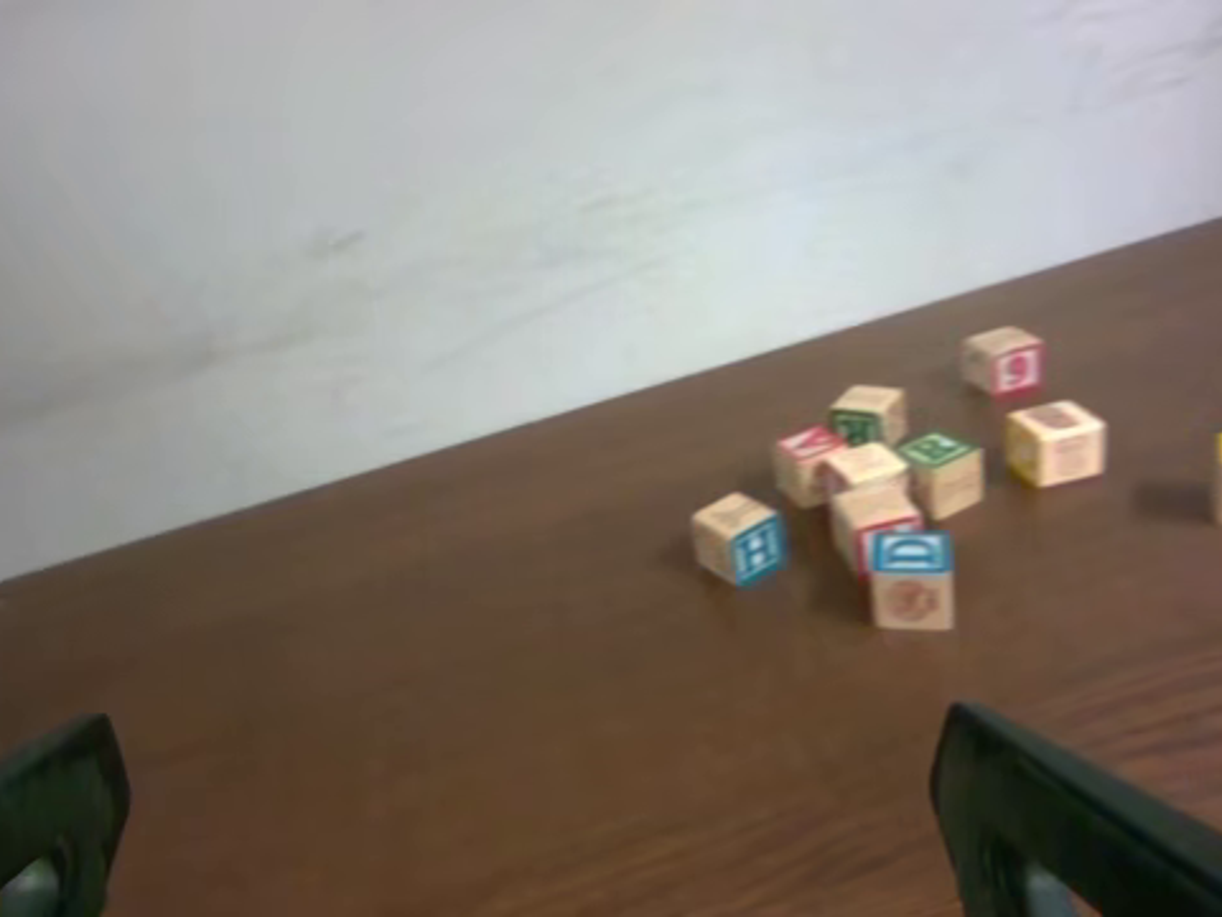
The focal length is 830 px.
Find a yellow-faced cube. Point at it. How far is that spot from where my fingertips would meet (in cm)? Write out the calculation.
Where the fingertips would meet: pixel (525, 752), depth ≈ 9.5 cm
Yellow-faced cube: pixel (1055, 431), depth ≈ 39.8 cm
Ahead = object depth − fingertip depth = 39.8 − 9.5 = 30.3 cm
Right of the fingertips ≈ 25.4 cm
Down from the fingertips ≈ -4.8 cm
Distance = √(ahead² + right² + down²) = √(30.3² + 25.4² + (-4.8)²) = 39.8 cm
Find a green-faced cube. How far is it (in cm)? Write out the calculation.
Location: (948, 459)
Edges: (933, 434), (961, 508)
Size in pixels = √((961 − 933)² + (508 − 434)²) = 79 px
True size ≈ 3.9 cm
Distance = focal length × true size ÷ size in pixels = 830 × 3.9 ÷ 79 = 41.0 cm
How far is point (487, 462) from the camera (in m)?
0.603
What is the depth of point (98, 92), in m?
0.511
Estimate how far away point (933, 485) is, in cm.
40.3
